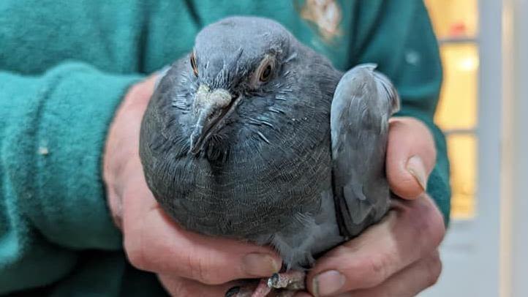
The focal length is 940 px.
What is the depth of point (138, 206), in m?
0.452
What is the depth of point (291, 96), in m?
0.430
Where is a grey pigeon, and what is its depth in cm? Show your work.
Position in the image: (269, 142)
Edge pixels: (153, 96), (387, 190)
Apparent size = sqrt((387 - 153)^2 + (190 - 96)^2) = 252 px
Physical size ≈ 11.5 cm
Distance = focal length * physical size / apparent size = 940 * 11.5 / 252 = 42.9 cm
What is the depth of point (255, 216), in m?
0.427
